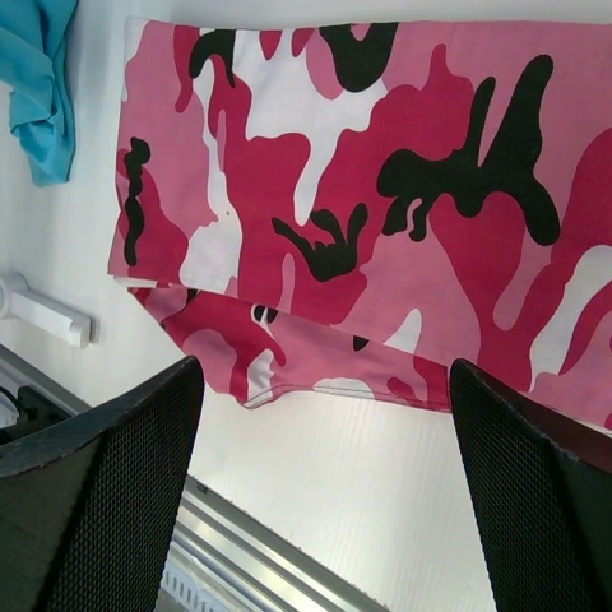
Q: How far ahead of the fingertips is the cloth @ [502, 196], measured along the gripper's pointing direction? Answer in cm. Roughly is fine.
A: 14 cm
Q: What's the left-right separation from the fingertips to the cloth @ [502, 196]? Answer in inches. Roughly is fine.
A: right by 4 in
